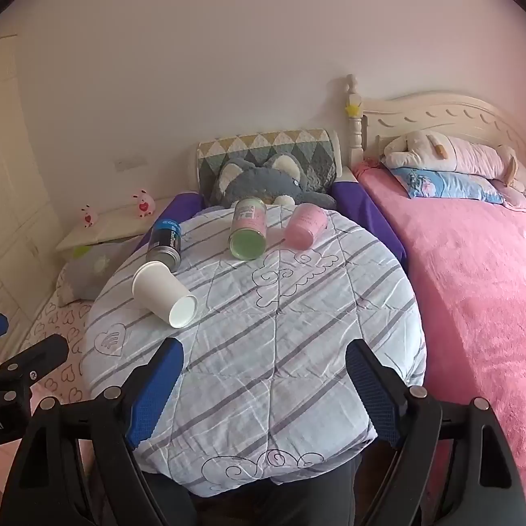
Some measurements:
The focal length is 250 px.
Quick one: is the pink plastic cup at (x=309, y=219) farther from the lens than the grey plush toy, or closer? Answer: closer
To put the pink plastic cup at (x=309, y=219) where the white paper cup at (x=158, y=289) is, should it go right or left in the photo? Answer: left
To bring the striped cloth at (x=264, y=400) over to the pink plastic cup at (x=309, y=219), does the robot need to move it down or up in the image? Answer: up
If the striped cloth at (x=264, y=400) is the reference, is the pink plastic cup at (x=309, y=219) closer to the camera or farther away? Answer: farther
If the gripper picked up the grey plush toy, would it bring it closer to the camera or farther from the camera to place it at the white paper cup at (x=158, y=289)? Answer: closer
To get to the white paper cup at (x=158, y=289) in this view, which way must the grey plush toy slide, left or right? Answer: left
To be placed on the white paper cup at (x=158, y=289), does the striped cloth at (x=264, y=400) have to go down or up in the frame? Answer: up
